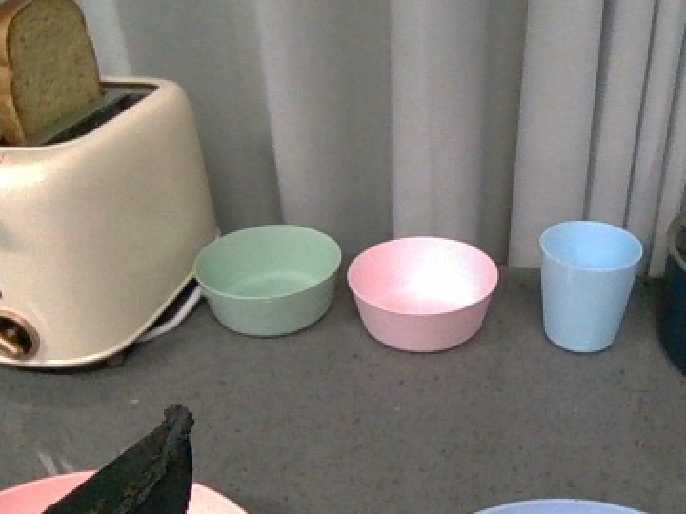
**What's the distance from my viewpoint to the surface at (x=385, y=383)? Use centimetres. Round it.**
55 centimetres.

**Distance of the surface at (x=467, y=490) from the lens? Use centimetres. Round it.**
45 centimetres.

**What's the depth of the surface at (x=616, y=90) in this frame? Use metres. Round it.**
0.56 metres.

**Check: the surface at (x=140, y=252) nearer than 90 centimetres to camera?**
Yes.

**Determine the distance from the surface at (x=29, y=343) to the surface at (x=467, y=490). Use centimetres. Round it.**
32 centimetres.

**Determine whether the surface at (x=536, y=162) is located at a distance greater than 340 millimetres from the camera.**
Yes.

